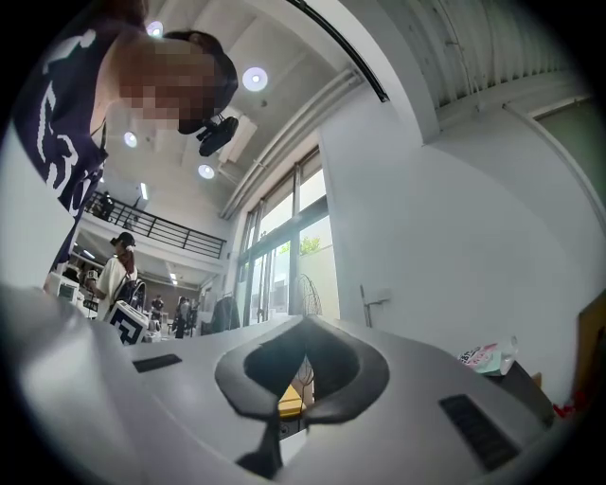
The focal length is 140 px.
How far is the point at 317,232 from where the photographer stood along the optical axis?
2.227 metres

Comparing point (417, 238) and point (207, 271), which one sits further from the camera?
point (207, 271)

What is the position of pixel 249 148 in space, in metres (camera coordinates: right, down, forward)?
(-1.710, -2.988, 3.810)

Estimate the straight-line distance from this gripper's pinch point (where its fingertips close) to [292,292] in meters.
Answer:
2.153

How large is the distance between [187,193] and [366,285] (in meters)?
6.498

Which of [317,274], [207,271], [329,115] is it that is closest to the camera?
[317,274]

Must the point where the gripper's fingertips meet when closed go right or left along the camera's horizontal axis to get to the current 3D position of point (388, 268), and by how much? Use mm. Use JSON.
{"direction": "right", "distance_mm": 647}

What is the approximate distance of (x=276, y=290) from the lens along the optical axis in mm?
2538

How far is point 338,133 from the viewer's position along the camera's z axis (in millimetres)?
2113

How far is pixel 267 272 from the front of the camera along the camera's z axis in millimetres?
2957

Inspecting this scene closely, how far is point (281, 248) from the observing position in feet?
9.353

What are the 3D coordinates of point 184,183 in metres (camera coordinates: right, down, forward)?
(-4.746, -2.408, 4.416)

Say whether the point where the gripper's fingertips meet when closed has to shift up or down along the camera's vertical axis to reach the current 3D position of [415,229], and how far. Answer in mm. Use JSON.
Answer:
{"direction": "up", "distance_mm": 164}

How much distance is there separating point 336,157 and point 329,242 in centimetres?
127.6

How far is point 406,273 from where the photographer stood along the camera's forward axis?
2.917 ft

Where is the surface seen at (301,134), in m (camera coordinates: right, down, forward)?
(-0.073, -2.710, 3.048)

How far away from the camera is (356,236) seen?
129.1 centimetres

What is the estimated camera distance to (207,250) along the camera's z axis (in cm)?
464.2

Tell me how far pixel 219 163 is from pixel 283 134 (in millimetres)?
2679

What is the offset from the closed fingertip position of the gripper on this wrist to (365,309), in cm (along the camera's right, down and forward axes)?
(47.1, 43.9, 87.6)

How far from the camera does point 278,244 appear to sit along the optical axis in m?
2.956

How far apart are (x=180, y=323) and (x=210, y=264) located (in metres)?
2.208

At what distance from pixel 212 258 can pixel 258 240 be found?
2.476 m

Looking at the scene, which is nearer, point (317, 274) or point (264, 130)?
point (317, 274)

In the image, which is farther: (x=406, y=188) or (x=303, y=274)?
(x=303, y=274)

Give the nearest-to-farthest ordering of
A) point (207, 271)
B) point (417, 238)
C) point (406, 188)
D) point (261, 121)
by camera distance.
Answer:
point (417, 238)
point (406, 188)
point (261, 121)
point (207, 271)

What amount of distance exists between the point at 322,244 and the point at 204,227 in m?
4.919
